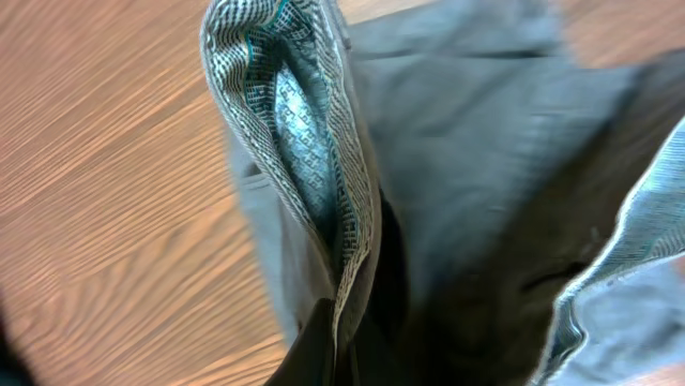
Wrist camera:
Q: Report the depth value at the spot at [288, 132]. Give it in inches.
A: 4.4 inches.
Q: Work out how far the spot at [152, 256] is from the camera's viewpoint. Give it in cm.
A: 30.3 centimetres.
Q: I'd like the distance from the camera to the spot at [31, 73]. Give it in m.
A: 0.299 metres.
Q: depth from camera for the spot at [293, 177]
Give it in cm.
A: 11.2 centimetres.
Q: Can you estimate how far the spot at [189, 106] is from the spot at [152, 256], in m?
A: 0.135 metres.
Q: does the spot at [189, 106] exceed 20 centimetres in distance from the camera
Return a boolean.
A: True
